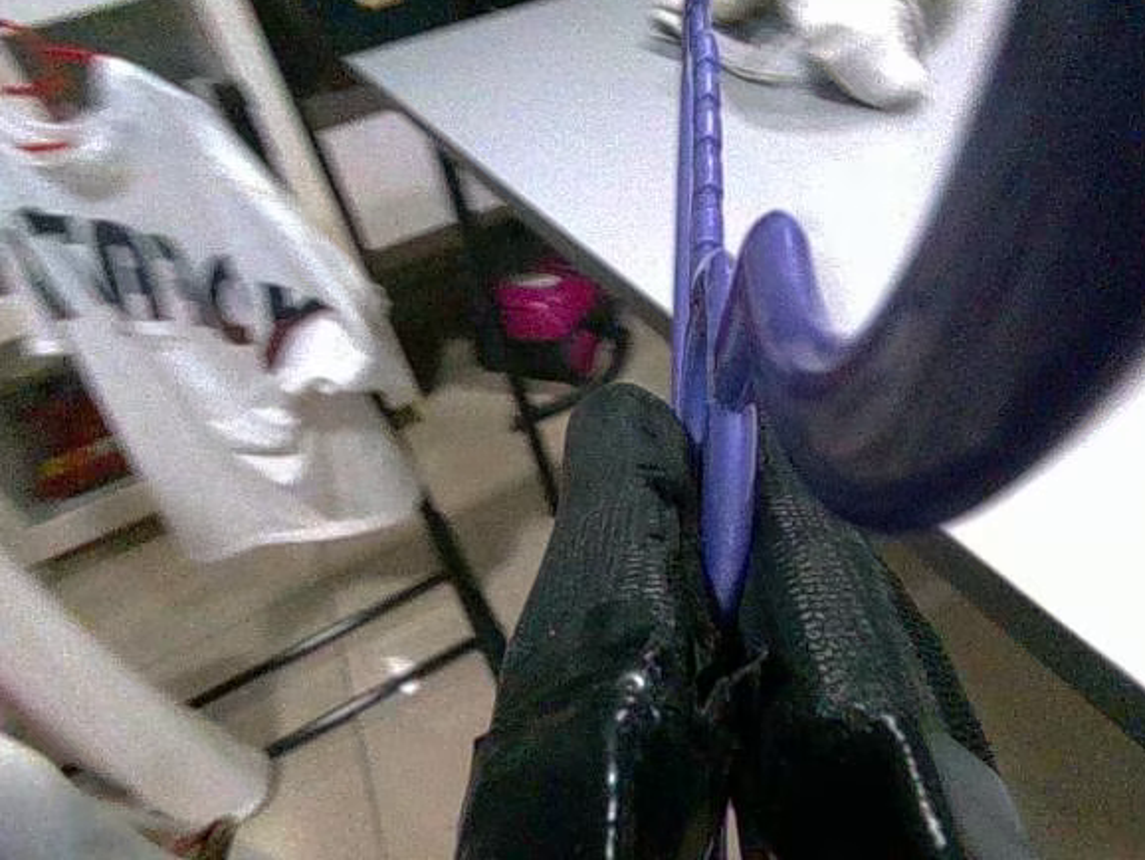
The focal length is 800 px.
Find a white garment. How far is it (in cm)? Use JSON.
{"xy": [230, 343], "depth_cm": 76.6}
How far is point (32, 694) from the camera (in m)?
0.747
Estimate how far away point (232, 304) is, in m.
0.728
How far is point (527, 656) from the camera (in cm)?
6.0
